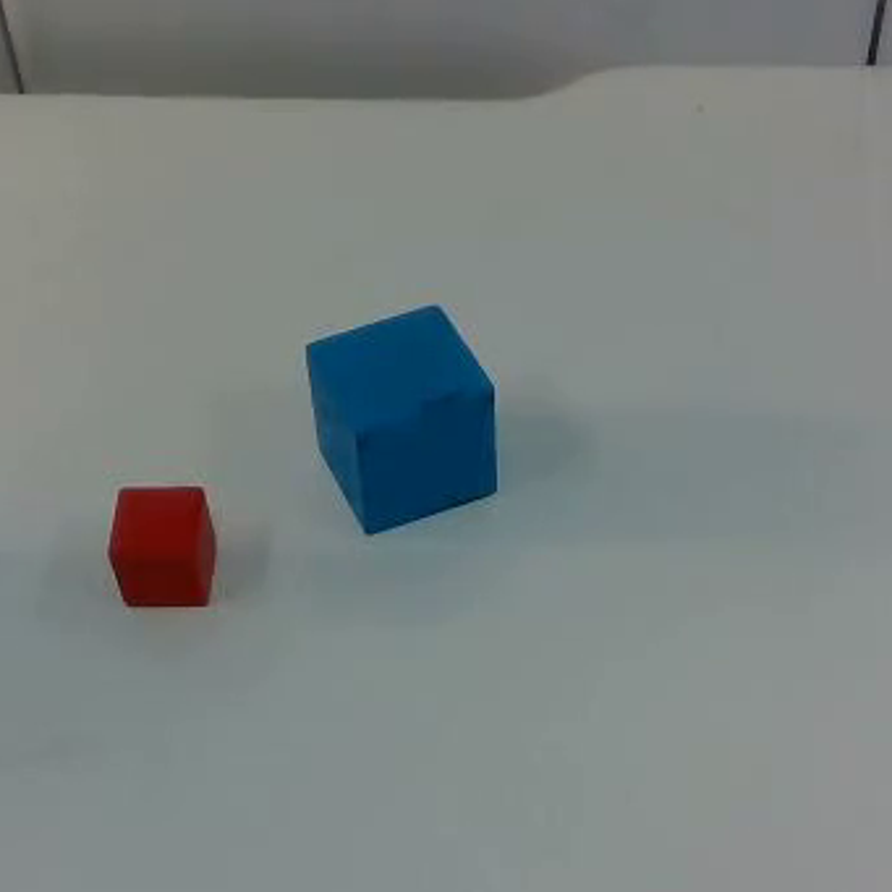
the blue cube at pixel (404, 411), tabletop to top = 0.050 metres
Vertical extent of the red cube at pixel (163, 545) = 0.028 metres
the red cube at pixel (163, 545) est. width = 0.034 metres
